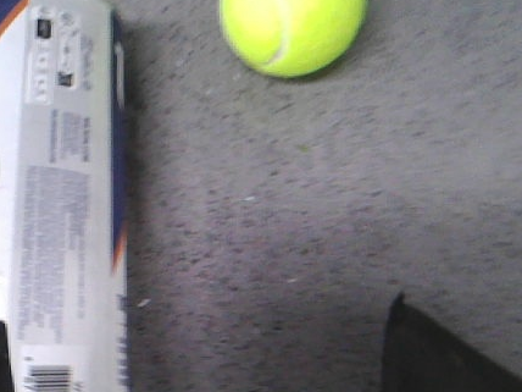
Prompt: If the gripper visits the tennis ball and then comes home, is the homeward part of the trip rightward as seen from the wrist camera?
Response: no

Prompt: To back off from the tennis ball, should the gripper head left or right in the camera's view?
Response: left

